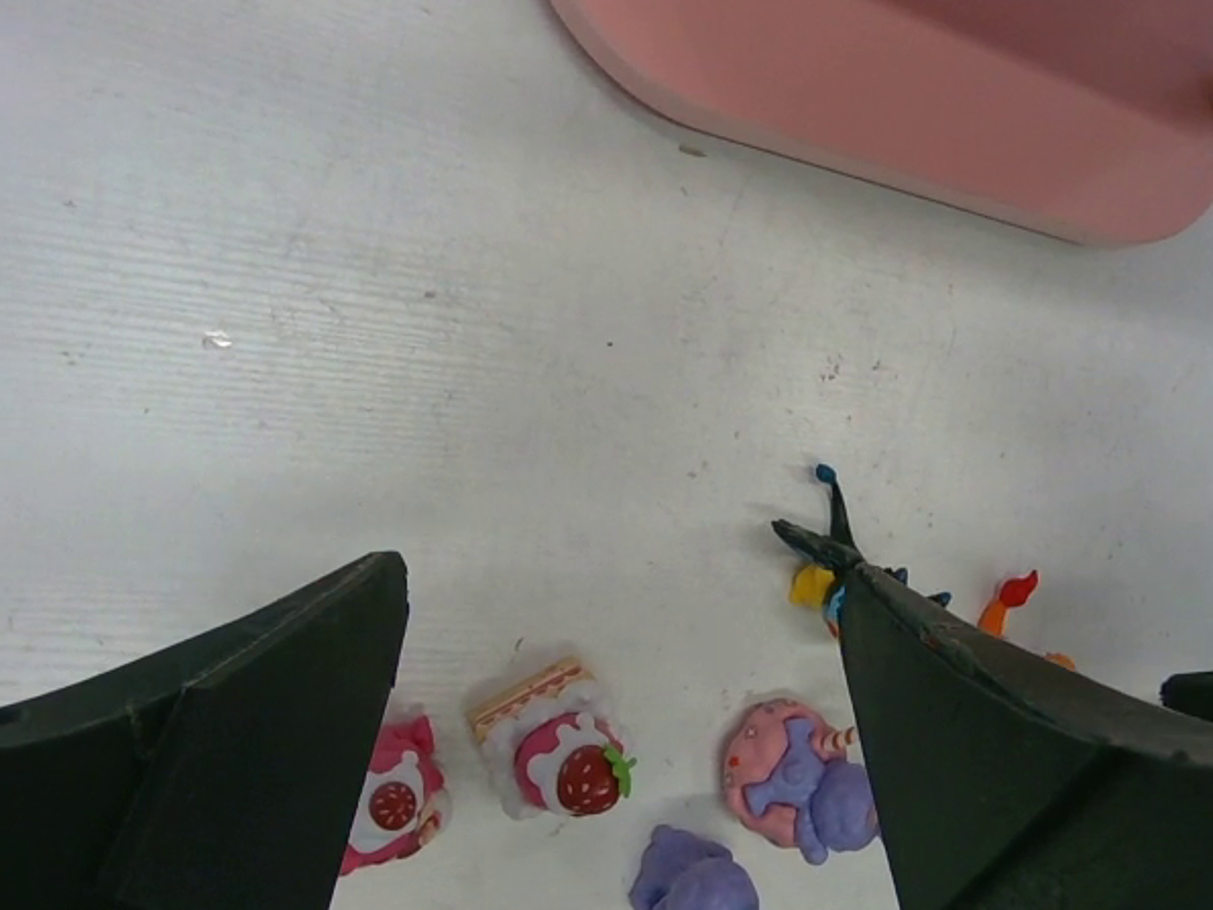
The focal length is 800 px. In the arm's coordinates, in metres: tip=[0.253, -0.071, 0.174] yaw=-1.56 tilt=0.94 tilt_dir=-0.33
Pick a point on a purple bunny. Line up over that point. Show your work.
Purple bunny: at (699, 898)
Going straight down, the gripper lands at: (459, 522)
Offset right in the picture ~ 0.080 m
Offset up in the picture ~ -0.139 m
Picture right, in the arm's axes = (cos(yaw), sin(yaw)) = (cos(-1.56), sin(-1.56)) = (0.011, -1.000)
Picture up, in the arm's axes = (-sin(yaw), cos(yaw)) = (1.000, 0.011)
Move = offset right * picture right + offset up * picture up = 0.080 * (0.011, -1.000) + (-0.139) * (1.000, 0.011) = (-0.138, -0.082) m
Target = tip + move = (0.253, -0.071) + (-0.138, -0.082) = (0.115, -0.153) m
Length of the move = sqrt((-0.138)**2 + (-0.082)**2) = 0.161 m
Already lined up (within 0.02 m)? 0.161 >= 0.02, so no
